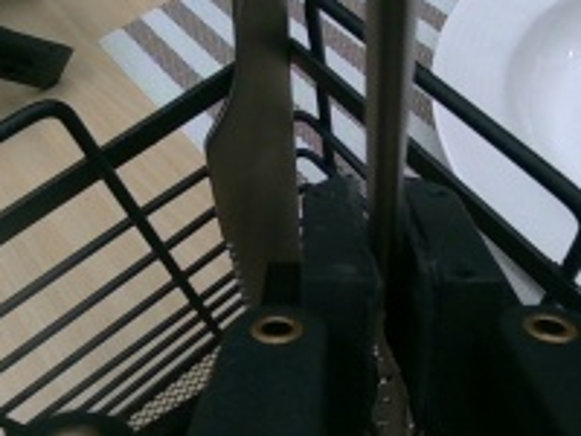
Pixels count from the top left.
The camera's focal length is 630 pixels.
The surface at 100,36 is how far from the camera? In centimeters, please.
~32.8cm
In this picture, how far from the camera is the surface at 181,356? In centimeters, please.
~23.2cm
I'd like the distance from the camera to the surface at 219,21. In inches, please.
~12.7in
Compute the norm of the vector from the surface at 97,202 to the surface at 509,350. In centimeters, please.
~23.4cm
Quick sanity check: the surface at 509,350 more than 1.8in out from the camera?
yes
